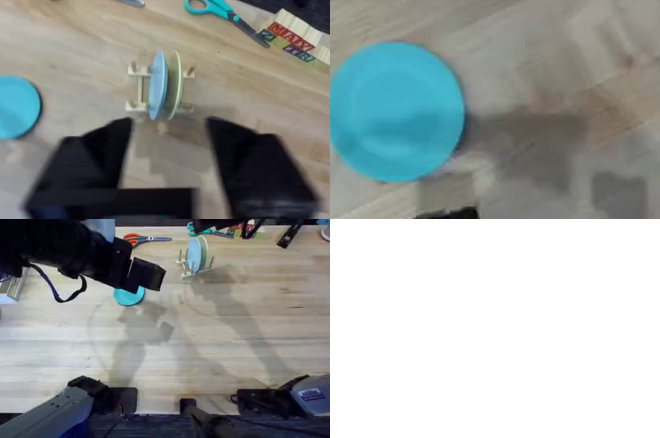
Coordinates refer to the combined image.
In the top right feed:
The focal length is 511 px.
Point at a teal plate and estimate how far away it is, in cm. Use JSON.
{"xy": [394, 108], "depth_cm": 42.3}
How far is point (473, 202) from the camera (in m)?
0.432
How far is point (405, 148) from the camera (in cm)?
42.3
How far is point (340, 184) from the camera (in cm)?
42.7
